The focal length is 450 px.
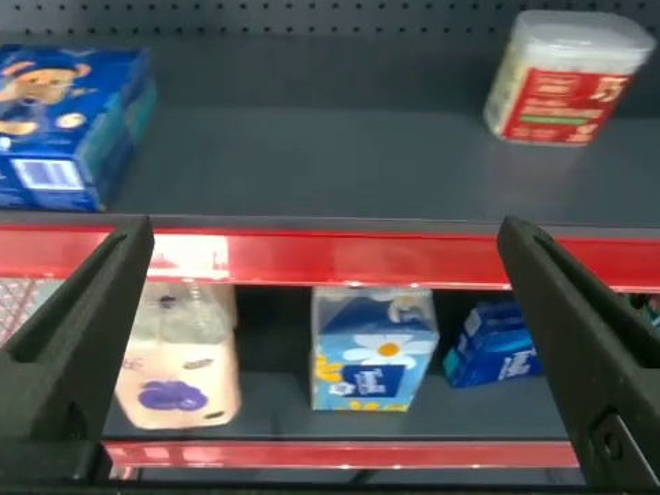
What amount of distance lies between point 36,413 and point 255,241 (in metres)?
0.235

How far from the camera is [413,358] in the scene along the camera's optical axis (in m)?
0.542

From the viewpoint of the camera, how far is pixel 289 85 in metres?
0.429

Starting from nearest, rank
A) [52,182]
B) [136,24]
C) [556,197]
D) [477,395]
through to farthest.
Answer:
[52,182] < [556,197] < [136,24] < [477,395]

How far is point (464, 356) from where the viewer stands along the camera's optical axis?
25.24 inches

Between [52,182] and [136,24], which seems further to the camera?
[136,24]

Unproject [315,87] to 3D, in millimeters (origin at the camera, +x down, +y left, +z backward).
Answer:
(-153, 14, -432)

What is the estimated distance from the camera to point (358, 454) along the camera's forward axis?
0.626m

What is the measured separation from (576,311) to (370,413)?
0.597 metres

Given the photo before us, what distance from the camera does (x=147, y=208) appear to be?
0.301 meters

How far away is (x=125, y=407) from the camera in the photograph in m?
0.563

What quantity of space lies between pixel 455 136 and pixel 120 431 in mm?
566

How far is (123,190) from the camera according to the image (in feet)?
1.025

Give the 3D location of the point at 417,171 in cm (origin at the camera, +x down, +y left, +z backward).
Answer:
(-5.8, -6.6, -35.3)

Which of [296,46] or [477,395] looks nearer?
[296,46]

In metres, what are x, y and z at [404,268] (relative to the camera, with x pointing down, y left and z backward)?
(0.015, -0.050, -0.313)

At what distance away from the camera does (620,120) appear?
424mm

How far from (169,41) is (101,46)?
0.245 ft

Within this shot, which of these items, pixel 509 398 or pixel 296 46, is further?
pixel 509 398

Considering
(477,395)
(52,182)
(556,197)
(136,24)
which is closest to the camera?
(52,182)

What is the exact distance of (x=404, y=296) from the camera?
0.533 metres

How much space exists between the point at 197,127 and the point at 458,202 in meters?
0.219

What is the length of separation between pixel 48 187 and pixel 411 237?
0.237 metres
